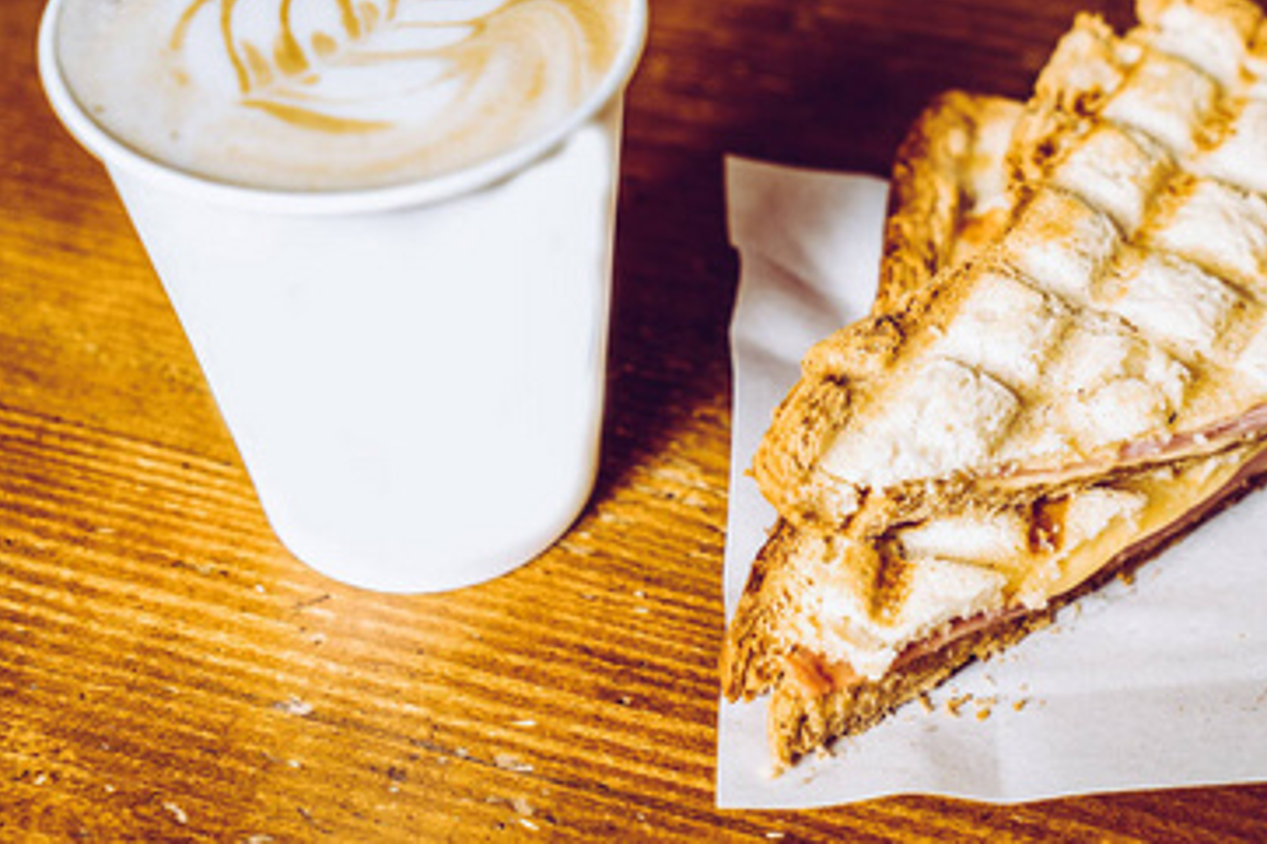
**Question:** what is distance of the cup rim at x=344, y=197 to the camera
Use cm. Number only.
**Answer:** 30.3

